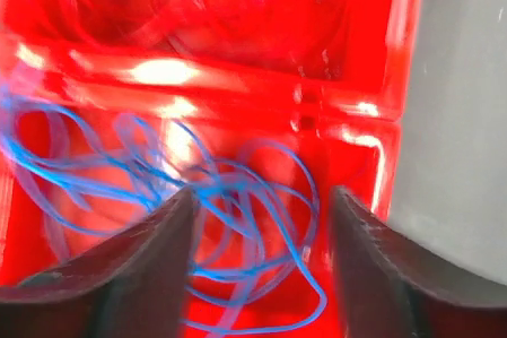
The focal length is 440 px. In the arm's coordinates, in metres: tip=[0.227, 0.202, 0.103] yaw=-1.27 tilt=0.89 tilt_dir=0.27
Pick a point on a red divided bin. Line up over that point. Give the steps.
Red divided bin: at (335, 117)
Spot straight below the gripper: (259, 174)
Error right in the image: about 0.027 m
Error up in the image: about 0.027 m
Image right, in the arm's axes = (cos(yaw), sin(yaw)) = (cos(-1.27), sin(-1.27)) = (0.296, -0.955)
Image up, in the arm's axes = (-sin(yaw), cos(yaw)) = (0.955, 0.296)
Move = error right * image right + error up * image up = 0.027 * (0.296, -0.955) + 0.027 * (0.955, 0.296) = (0.034, -0.018) m
Goal = tip + move = (0.227, 0.202) + (0.034, -0.018) = (0.261, 0.184) m
Distance to move = sqrt(0.034^2 + (-0.018)^2) = 0.038 m
Lined up already (within 0.02 m)? 0.038 >= 0.02, so no
